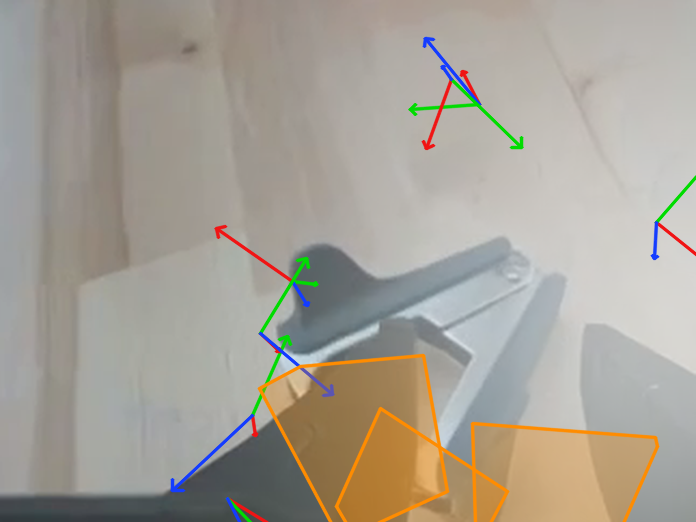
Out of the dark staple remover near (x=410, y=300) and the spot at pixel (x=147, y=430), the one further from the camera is the spot at pixel (x=147, y=430).
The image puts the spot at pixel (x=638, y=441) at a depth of 8.0 cm.
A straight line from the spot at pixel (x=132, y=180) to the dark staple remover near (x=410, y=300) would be 10.3 cm long.
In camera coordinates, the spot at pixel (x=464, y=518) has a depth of 12.6 cm.
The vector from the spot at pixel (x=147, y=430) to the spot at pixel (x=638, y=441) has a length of 11.5 cm.
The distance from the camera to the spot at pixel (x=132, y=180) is 20.5 cm.
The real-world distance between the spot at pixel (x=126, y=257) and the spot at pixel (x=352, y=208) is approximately 6.1 cm.
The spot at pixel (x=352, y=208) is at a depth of 18.0 cm.
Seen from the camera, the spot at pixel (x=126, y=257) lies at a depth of 19.1 cm.
